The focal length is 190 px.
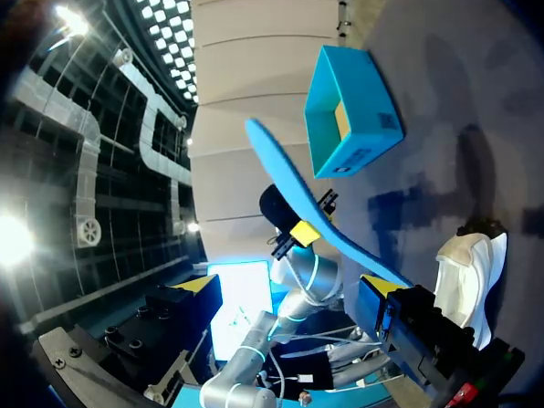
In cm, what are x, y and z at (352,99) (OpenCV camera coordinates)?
(16.8, -22.6, 34.3)

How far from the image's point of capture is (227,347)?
1.444 metres

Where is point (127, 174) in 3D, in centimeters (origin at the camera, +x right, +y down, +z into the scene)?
(-380.1, -76.9, 393.3)

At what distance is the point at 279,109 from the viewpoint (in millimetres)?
1962

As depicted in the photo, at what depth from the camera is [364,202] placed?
59.0 cm

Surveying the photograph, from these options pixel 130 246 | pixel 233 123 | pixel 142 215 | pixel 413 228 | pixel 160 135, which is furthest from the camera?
pixel 160 135

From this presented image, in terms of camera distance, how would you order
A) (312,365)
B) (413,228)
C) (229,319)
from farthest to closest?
(229,319) → (312,365) → (413,228)

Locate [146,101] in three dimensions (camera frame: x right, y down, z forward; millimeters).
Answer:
(-3581, -2829, 3962)

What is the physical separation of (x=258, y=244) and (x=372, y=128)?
178.0 centimetres

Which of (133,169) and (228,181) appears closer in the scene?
(228,181)

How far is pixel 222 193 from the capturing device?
1.891m

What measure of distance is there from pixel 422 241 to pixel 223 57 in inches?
97.46

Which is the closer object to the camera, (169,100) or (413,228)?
(413,228)

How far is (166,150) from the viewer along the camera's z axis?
17.815 ft

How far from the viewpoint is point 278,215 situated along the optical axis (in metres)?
0.307

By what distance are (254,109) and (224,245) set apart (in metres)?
1.512

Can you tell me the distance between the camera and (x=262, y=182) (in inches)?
73.42

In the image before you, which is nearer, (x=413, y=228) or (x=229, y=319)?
(x=413, y=228)

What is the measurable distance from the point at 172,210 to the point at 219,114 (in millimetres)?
4884

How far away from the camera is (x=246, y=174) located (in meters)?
1.853

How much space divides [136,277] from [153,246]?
3.803 feet

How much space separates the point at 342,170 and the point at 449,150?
15.31 inches

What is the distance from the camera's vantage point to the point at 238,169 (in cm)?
184.1
